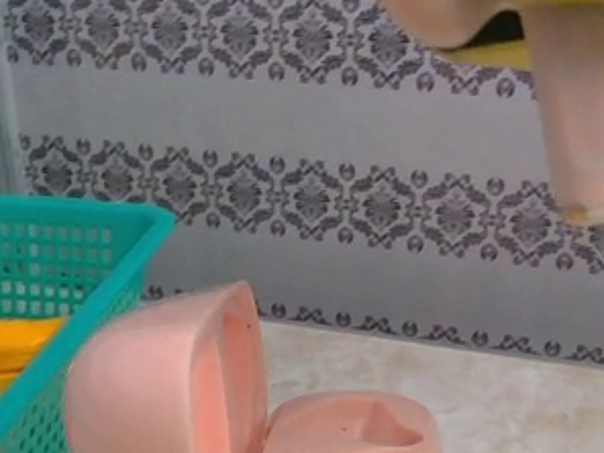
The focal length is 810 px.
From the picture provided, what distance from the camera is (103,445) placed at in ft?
0.23

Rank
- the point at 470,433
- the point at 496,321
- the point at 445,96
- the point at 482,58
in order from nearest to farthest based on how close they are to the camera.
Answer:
the point at 482,58
the point at 470,433
the point at 445,96
the point at 496,321

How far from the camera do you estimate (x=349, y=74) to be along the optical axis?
62.5cm

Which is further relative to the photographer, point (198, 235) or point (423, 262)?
point (198, 235)

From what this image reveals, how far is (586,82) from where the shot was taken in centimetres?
6.2

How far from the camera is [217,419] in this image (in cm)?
7.5

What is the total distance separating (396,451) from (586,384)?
19.76 inches

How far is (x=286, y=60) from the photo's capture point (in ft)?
2.09

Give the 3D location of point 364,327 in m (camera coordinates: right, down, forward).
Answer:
(0.055, 0.089, 0.698)

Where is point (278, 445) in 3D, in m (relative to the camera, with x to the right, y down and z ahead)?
(-0.002, 0.022, 0.081)

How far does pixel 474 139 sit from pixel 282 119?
6.09 inches

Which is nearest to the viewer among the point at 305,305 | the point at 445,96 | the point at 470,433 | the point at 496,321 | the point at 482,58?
the point at 482,58

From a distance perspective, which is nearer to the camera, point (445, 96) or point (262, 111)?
point (445, 96)

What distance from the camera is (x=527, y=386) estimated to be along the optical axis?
0.53m

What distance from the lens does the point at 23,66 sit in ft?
2.33

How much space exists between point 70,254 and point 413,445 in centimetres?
51.4

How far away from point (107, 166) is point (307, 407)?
656mm

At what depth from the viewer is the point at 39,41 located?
0.70 metres

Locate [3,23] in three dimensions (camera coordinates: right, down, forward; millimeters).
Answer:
(-252, -171, 701)

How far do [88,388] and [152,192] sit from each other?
2.149 feet

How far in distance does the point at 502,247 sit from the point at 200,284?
0.894 feet

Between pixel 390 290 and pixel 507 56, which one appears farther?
pixel 390 290

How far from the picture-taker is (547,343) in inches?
25.59
